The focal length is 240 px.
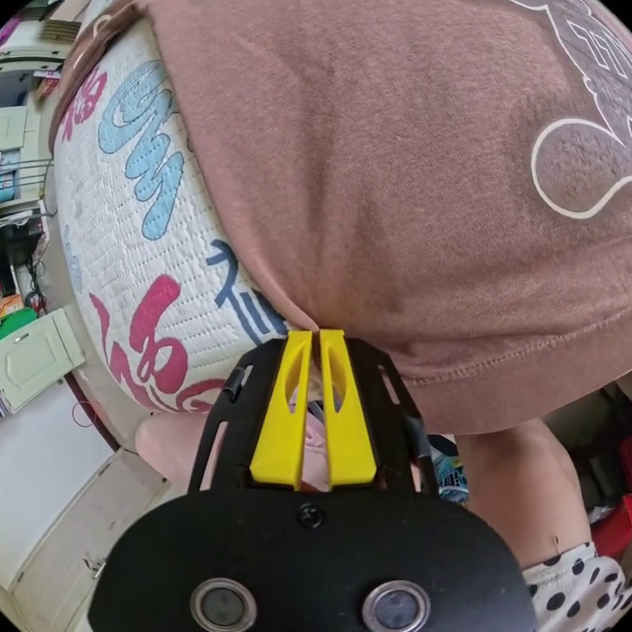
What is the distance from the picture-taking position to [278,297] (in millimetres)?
125

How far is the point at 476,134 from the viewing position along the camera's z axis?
0.074 m

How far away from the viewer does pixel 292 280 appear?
127 mm

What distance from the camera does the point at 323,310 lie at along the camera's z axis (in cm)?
13.1

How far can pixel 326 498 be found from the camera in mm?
48
